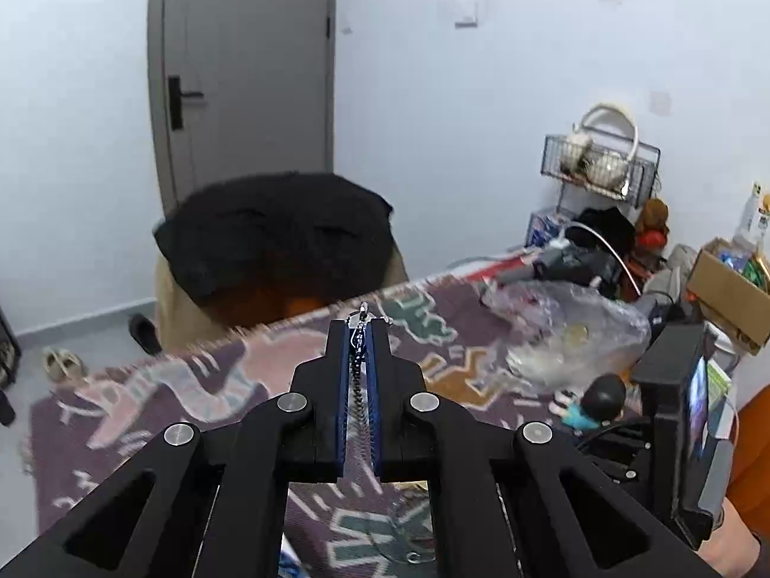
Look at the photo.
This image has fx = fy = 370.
Measure the width of the black garment @ (x=303, y=233) from the image. Use a full sentence.
=> The black garment @ (x=303, y=233) has a width of 23.0cm.
What's the depth of the patterned purple blanket @ (x=85, y=429) in this frame? Use a full sentence.
=> Along the camera's viewing axis, the patterned purple blanket @ (x=85, y=429) is 33.2cm out.
please estimate depth for the black garment @ (x=303, y=233)
Use a full sentence.
=> The black garment @ (x=303, y=233) lies at roughly 70.9cm from the camera.
